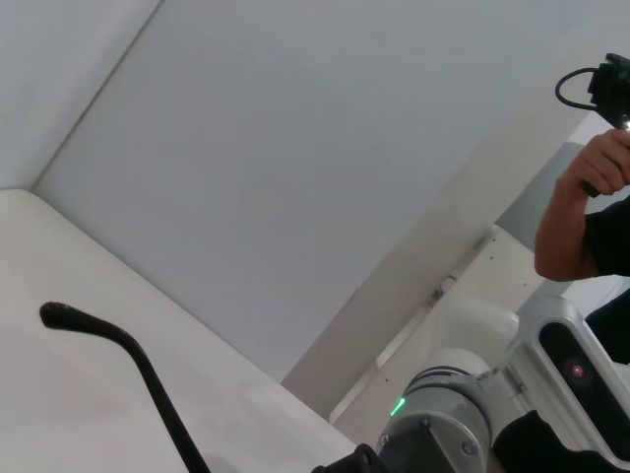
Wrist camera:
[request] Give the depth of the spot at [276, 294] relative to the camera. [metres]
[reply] 0.717 m
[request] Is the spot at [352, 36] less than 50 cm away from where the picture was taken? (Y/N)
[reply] N
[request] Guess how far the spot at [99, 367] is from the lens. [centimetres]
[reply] 51.9 cm
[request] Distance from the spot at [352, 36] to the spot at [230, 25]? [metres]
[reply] 0.138 m
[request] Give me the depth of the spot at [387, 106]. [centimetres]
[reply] 67.3 cm
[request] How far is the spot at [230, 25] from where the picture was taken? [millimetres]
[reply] 679 mm
